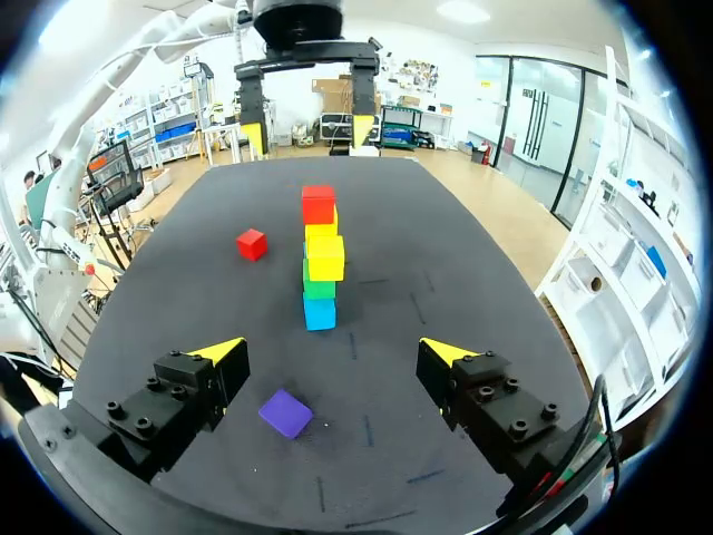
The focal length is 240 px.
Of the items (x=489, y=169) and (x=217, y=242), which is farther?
(x=489, y=169)

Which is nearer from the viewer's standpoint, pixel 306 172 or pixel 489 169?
pixel 306 172

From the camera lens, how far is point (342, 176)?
55.8cm

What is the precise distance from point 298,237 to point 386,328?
0.652 ft

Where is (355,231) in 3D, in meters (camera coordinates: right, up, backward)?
(0.022, 0.047, -0.380)

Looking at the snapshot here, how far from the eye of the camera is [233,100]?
1591mm

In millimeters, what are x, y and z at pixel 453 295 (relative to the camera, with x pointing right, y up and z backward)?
(144, -46, -278)

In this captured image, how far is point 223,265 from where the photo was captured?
31.1 centimetres

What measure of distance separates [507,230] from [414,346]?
2.260 m

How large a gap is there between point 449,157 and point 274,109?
3.111m

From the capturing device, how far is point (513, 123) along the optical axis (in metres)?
2.853

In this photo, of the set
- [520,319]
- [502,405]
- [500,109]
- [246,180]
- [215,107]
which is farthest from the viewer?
[500,109]

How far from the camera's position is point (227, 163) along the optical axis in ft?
9.437

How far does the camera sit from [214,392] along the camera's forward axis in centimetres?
7.0

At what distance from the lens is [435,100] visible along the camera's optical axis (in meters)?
3.555

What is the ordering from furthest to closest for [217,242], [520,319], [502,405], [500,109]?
1. [500,109]
2. [217,242]
3. [520,319]
4. [502,405]

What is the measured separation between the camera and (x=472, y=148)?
357.1 cm

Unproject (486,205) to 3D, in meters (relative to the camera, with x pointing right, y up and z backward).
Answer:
(1.596, 0.604, -2.211)

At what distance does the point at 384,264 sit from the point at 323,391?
0.622ft

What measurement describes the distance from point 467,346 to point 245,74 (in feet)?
1.177

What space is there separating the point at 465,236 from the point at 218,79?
4.568 m

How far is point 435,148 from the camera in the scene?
153.34 inches

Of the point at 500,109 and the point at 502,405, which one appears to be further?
the point at 500,109
